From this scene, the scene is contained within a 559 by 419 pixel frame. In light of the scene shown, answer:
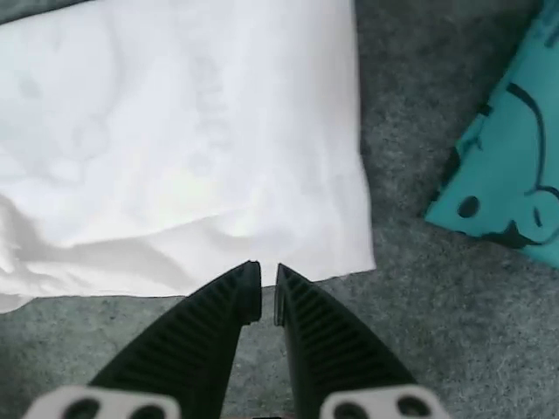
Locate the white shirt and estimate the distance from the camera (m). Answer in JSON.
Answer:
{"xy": [175, 131], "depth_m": 0.192}

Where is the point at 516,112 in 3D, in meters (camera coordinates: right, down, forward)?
(0.100, -0.043, 0.173)

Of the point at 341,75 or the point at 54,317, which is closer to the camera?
the point at 341,75

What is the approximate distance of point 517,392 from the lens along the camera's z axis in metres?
0.24

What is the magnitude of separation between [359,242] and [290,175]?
0.05 meters

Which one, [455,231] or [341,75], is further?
[455,231]

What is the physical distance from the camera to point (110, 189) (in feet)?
0.67

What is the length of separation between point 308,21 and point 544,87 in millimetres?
103

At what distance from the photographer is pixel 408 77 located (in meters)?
0.18

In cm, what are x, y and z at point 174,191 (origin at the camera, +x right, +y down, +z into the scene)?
(-5.8, -0.9, 20.3)

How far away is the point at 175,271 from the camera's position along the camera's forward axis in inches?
8.68

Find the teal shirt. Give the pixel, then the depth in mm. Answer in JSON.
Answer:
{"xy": [514, 166], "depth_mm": 180}

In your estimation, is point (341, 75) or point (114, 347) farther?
point (114, 347)

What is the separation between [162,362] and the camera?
8.6 cm

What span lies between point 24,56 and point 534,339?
0.30 metres

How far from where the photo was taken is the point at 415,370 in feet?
0.77

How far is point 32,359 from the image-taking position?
24.8 centimetres

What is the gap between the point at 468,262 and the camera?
209mm

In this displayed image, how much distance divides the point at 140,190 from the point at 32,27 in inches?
3.41
